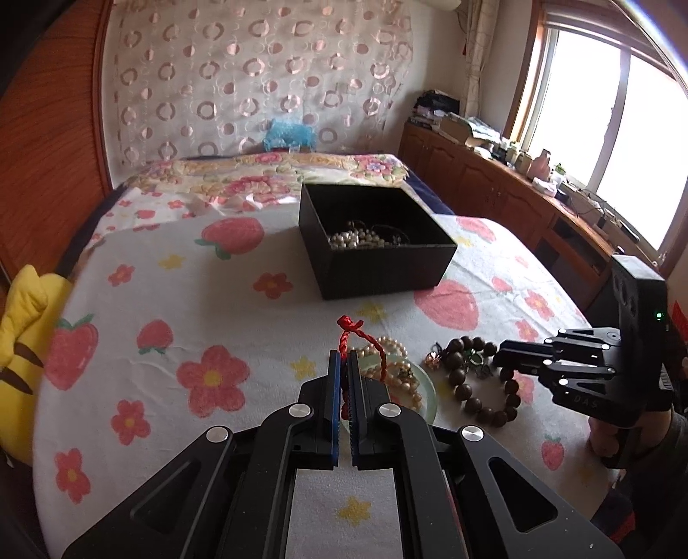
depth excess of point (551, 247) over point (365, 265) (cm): 81
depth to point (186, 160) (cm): 106
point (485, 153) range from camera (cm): 139
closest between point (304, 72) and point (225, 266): point (225, 266)
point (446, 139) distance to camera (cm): 157
